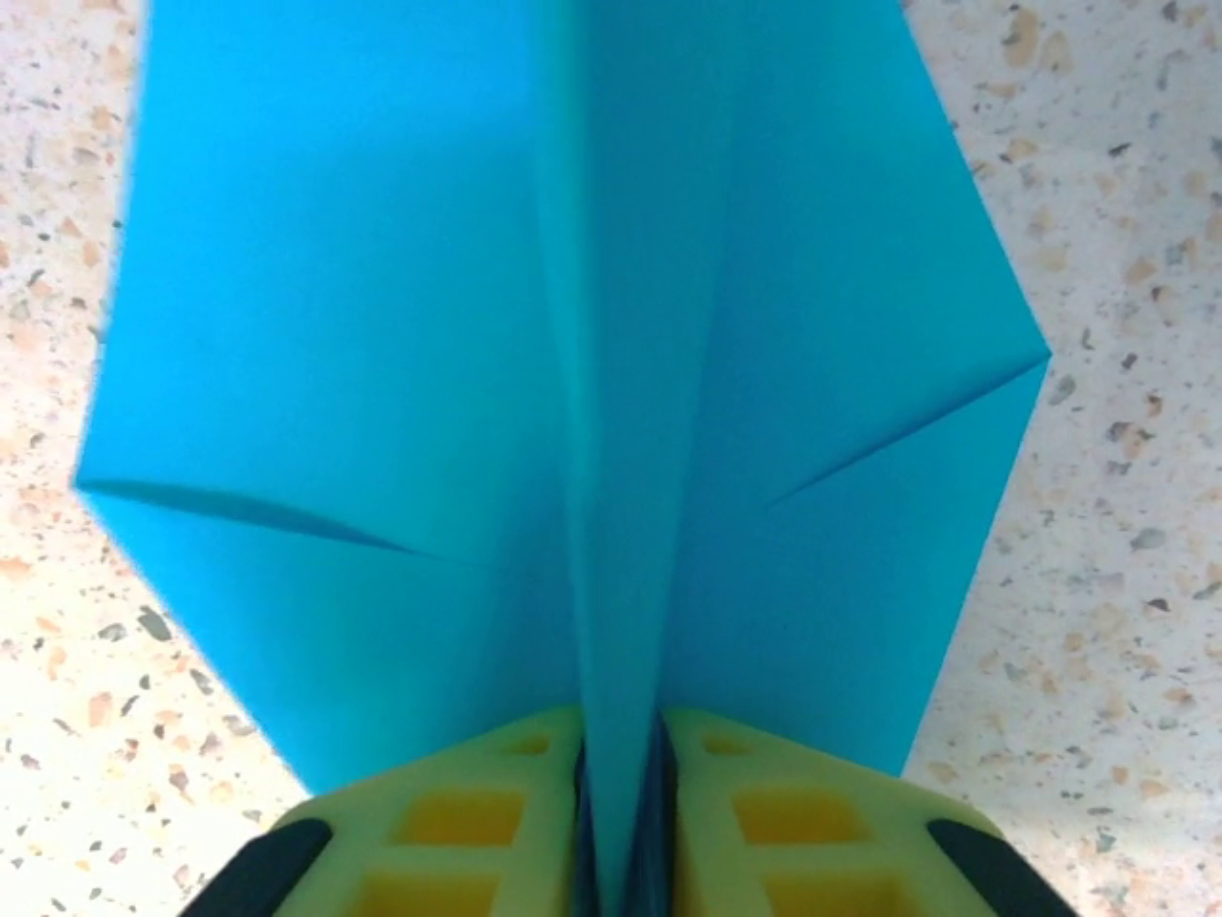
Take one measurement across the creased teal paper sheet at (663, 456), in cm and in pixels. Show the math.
Actual size ≈ 11.1 cm
Edge pixels: (83, 456), (1012, 456)
Size in the image = 1012 − 83 = 929 px
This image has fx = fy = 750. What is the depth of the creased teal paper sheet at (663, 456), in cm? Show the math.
Distance from the camera = focal length × actual size ÷ size in the image = 750 × 11.1 ÷ 929 = 9.0 cm
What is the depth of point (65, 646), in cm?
9.7
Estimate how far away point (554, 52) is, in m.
0.078
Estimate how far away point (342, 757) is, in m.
0.095
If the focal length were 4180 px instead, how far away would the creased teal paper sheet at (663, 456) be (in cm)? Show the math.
Distance from the camera = focal length × actual size ÷ size in the image = 4180 × 11.1 ÷ 929 = 49.9 cm
